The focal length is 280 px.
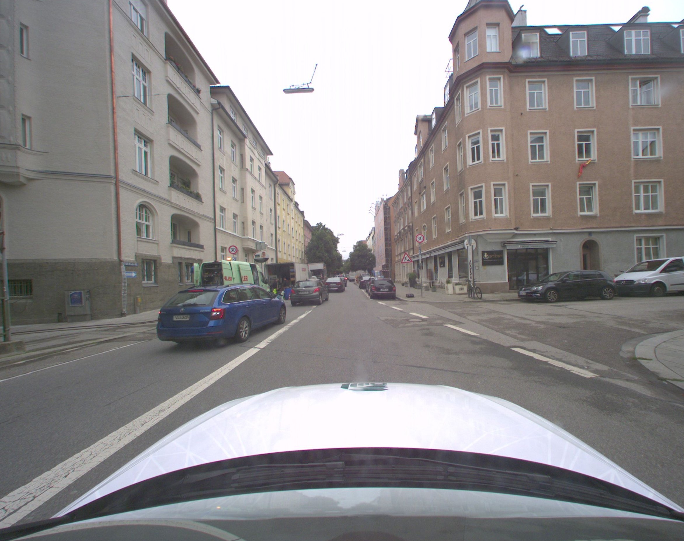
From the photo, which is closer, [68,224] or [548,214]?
[68,224]

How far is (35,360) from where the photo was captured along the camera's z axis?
666 centimetres

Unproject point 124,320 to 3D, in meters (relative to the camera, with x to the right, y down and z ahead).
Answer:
(-9.76, 2.23, 13.46)

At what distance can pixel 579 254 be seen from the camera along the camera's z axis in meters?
17.0

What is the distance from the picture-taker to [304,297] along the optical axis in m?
15.6

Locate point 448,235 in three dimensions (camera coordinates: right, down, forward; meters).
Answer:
(8.82, -2.85, 22.83)

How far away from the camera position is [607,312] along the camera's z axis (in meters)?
8.88

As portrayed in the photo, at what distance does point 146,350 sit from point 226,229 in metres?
21.7

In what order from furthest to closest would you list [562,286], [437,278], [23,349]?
[437,278]
[562,286]
[23,349]

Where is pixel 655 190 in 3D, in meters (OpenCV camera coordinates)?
(20.58, -5.16, 17.28)

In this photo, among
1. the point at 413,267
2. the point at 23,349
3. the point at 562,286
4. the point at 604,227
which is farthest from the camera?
the point at 413,267

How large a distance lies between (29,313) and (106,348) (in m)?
9.78

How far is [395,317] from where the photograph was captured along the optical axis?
9.91 meters

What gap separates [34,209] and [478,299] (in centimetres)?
2143

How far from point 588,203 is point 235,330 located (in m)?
22.3

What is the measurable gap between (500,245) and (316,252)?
48965 millimetres

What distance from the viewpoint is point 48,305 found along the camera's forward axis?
13.6 m

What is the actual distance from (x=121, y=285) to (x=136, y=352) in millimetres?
10148

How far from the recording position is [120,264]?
14612mm

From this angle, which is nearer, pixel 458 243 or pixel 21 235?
pixel 21 235

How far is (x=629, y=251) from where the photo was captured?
16811 mm

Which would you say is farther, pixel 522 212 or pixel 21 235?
pixel 522 212

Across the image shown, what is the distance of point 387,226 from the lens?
5935 centimetres
